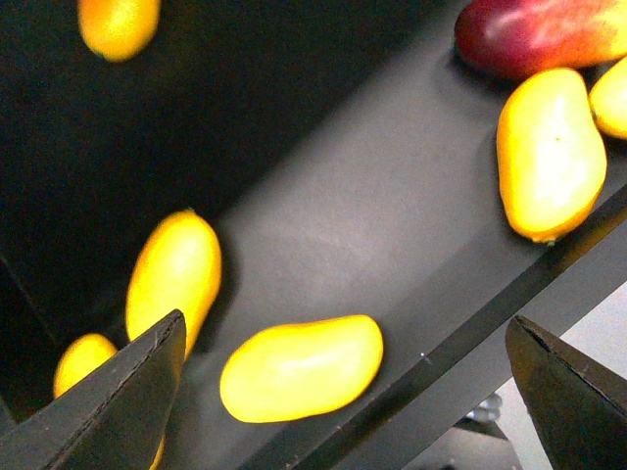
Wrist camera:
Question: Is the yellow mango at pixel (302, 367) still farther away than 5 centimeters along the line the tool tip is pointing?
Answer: Yes.

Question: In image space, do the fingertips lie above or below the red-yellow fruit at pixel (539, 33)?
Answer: The fingertips appear below the red-yellow fruit at pixel (539, 33) in the picture.

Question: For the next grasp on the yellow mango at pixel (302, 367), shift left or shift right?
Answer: The yellow mango at pixel (302, 367) is positioned to the gripper's left.

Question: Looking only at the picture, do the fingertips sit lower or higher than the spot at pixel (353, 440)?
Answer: In the picture, the fingertips appear higher than the spot at pixel (353, 440).

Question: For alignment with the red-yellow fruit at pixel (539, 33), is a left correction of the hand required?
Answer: No.

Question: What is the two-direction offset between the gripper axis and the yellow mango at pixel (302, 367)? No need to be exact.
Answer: The in-plane displacement from the gripper axis to the yellow mango at pixel (302, 367) amounts to 1 centimeter left and 11 centimeters down.

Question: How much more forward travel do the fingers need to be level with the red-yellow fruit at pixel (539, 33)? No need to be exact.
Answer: Measured along the approach axis, the fingertips are short of the red-yellow fruit at pixel (539, 33) by 17 centimeters.

